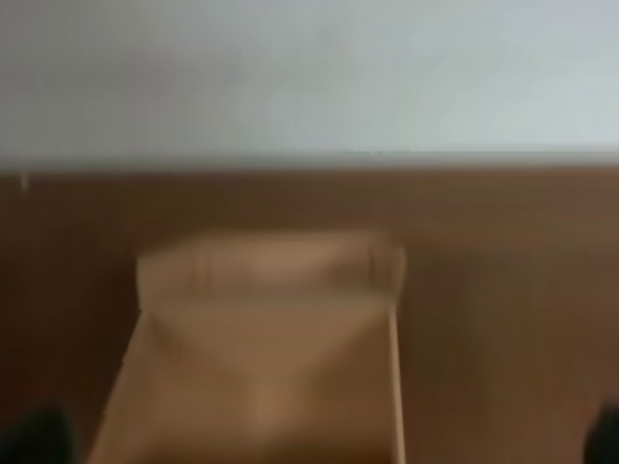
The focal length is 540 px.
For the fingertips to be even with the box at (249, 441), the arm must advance 9.8 in.
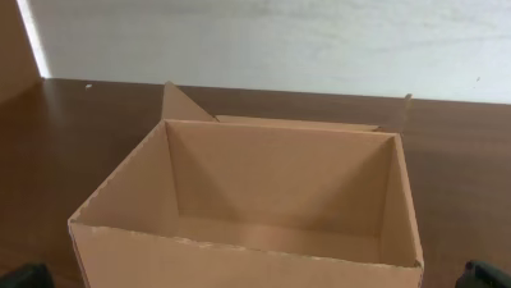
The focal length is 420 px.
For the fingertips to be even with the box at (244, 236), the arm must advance 8.6 in.
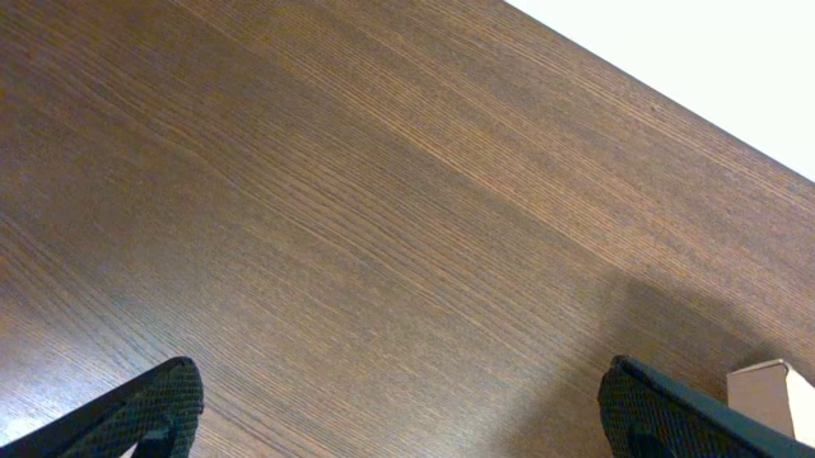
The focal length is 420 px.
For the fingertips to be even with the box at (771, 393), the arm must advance 6.1 in.
